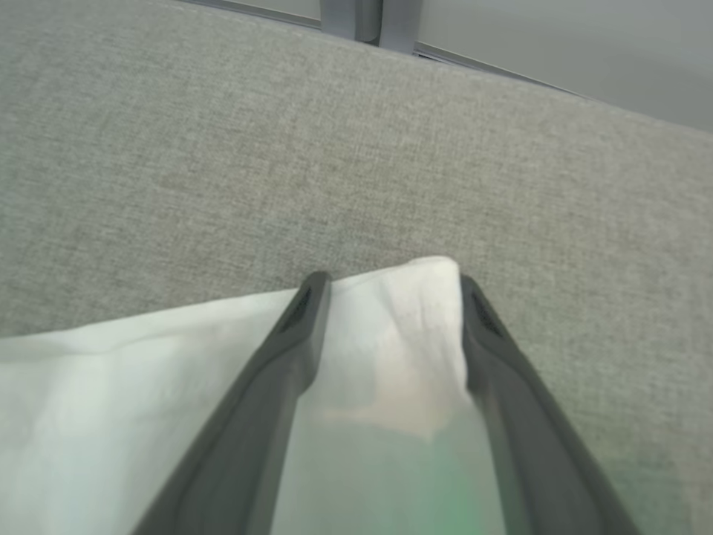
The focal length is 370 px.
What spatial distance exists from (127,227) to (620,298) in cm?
15.2

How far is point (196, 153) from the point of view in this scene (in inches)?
4.67

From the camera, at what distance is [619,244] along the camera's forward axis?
112 millimetres

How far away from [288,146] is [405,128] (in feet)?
0.128

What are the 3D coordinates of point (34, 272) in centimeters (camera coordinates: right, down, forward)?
(-8.8, 0.1, 10.5)

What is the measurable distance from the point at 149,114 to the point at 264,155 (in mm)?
41

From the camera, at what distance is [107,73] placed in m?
0.128

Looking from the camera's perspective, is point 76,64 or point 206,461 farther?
point 76,64

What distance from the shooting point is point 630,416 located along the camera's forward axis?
0.096 meters

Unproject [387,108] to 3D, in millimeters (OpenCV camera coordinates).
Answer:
(11, -55, 125)

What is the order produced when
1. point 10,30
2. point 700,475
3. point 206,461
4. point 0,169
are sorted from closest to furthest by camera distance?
1. point 206,461
2. point 700,475
3. point 0,169
4. point 10,30

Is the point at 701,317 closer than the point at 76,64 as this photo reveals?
Yes

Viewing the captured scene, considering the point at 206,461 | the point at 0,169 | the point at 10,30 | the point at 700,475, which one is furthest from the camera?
the point at 10,30

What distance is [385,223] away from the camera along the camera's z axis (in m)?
0.111

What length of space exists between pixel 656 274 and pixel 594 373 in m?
0.042

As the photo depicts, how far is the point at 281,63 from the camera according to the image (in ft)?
0.434

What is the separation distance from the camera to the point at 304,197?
0.114 meters

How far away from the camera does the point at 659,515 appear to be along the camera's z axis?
3.55 inches

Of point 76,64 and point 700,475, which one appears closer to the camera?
point 700,475

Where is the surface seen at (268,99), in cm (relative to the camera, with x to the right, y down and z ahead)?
(-3.0, -5.7, 12.6)

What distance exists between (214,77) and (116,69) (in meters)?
0.033

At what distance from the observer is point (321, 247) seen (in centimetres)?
11.0

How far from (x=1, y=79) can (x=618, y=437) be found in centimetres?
22.4
